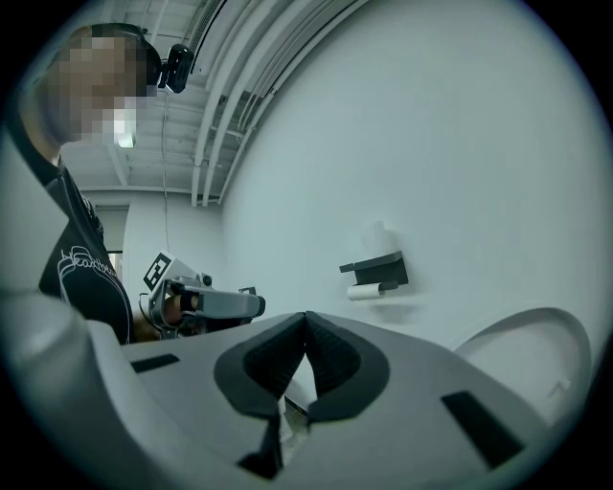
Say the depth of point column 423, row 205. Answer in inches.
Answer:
12.9
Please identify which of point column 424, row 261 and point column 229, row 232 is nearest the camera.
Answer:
point column 424, row 261
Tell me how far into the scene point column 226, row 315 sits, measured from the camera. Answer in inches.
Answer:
5.4
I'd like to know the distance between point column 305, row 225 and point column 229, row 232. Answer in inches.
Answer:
60.6
